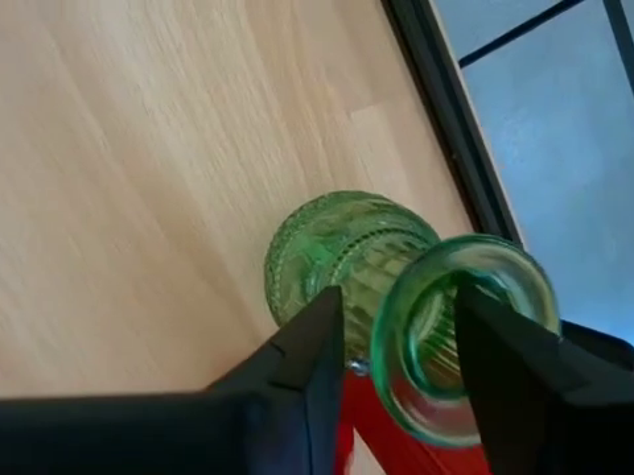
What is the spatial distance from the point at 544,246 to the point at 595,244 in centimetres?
21.7

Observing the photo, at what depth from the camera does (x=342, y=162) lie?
0.231m

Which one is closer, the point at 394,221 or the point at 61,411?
the point at 61,411

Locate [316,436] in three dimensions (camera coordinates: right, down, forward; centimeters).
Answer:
(0.0, 3.2, 6.8)

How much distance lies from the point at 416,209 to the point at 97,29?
198 millimetres

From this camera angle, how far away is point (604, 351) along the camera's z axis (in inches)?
12.44

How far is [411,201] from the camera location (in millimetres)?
279

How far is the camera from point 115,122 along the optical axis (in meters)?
0.205

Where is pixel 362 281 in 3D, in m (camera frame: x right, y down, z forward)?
(0.015, 0.014, 0.139)

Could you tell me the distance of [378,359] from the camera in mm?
107

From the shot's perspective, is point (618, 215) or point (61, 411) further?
point (618, 215)

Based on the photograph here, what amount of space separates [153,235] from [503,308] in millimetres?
170

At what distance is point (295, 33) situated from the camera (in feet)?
0.733

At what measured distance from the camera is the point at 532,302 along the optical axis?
10.8cm

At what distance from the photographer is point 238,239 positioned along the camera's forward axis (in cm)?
22.0

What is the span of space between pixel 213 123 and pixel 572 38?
154.5 cm

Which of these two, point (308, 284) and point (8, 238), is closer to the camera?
point (308, 284)
